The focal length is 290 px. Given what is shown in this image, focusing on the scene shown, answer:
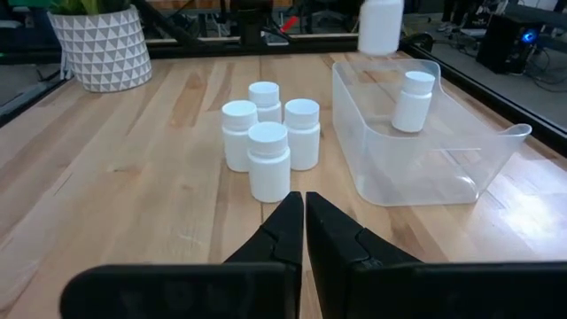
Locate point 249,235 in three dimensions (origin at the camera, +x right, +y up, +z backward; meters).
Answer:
(-0.028, -0.066, -0.250)

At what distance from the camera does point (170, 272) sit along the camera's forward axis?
35mm

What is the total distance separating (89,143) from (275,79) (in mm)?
335

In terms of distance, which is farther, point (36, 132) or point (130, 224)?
point (36, 132)

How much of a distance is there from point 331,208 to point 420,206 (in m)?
0.223

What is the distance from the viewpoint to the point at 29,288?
21.0 cm

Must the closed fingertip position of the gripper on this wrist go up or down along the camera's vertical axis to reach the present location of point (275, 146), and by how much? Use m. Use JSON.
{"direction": "up", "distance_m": 0.029}

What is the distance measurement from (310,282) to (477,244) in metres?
0.145

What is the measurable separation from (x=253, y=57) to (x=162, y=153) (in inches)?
16.64

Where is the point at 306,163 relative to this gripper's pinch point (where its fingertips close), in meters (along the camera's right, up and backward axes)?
(0.016, 0.013, -0.208)

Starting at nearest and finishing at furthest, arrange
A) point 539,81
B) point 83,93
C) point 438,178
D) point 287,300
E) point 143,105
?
1. point 287,300
2. point 438,178
3. point 143,105
4. point 83,93
5. point 539,81

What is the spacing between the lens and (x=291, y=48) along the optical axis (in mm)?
700

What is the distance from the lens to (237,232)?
25.2 centimetres

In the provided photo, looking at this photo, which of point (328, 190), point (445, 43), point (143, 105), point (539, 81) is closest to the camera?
point (328, 190)

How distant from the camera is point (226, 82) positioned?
551mm

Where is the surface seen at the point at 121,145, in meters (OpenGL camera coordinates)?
(-0.207, 0.016, -0.370)

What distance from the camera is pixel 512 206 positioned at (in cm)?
27.3

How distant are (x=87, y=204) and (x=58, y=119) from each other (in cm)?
23.3

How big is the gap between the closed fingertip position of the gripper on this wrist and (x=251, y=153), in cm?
15.8

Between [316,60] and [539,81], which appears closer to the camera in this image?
[316,60]

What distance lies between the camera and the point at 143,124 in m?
0.418

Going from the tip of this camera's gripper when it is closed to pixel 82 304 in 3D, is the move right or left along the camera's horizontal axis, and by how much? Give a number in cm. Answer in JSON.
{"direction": "left", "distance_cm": 3.6}

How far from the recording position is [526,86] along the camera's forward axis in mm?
2773

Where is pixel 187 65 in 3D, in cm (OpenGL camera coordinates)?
(-21.4, 21.1, -65.1)

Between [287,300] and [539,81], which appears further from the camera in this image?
[539,81]

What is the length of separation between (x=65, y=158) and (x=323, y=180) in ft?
1.025

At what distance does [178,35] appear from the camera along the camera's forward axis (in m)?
0.669
